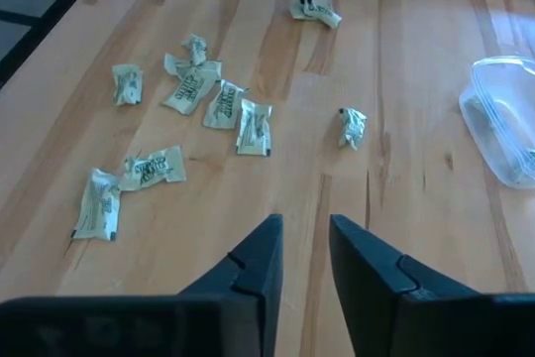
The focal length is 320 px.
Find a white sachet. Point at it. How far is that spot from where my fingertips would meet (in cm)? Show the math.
Where the fingertips would meet: at (312, 232), depth ≈ 10.9 cm
White sachet: at (96, 226), depth ≈ 24.7 cm
Forward = object depth − fingertip depth = 24.7 − 10.9 = 13.8 cm
Right of the fingertips ≈ -15.3 cm
Down from the fingertips ≈ 2.0 cm
Distance = √(forward² + right² + down²) = √(13.8² + (-15.3)² + 2.0²) = 20.7 cm
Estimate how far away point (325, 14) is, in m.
0.411
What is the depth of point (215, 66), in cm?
34.7
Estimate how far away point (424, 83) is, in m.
0.375
